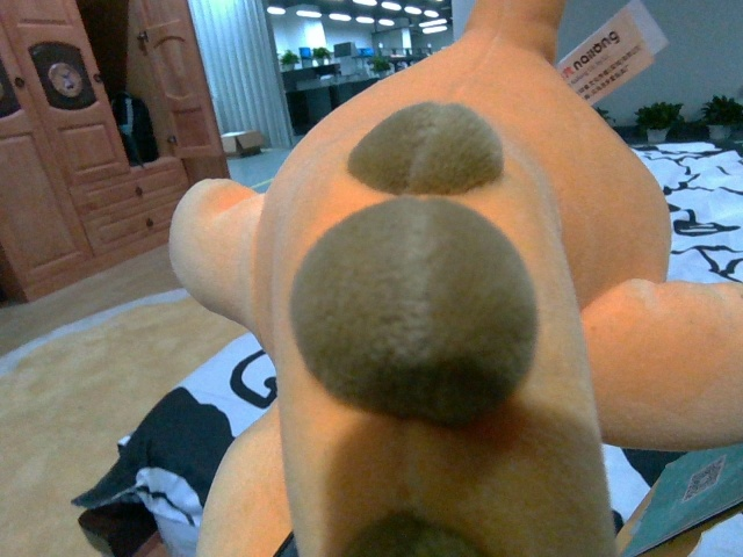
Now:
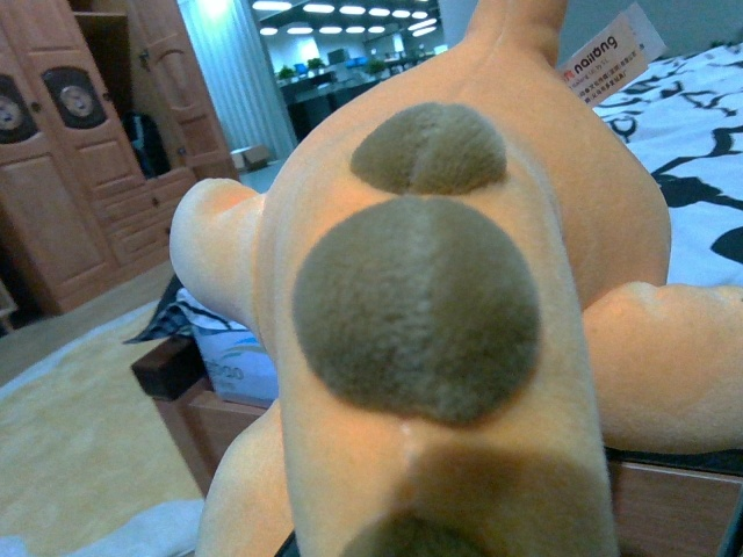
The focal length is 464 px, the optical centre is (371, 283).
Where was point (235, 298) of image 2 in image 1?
moved
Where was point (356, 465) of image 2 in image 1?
moved
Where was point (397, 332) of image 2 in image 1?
moved
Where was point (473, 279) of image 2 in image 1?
moved
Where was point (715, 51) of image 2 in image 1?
[727, 158]
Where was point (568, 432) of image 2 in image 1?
moved
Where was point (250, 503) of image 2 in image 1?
moved
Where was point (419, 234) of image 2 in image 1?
moved
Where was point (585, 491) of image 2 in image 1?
on the gripper
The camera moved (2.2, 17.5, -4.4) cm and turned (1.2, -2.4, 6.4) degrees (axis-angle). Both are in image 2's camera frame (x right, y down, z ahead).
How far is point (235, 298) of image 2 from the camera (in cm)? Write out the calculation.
Match in image 1: it moved, so can't triangulate
Estimated depth ~ 11.9 cm
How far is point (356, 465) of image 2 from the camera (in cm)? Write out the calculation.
Match in image 1: it moved, so can't triangulate
Estimated depth ~ 5.5 cm
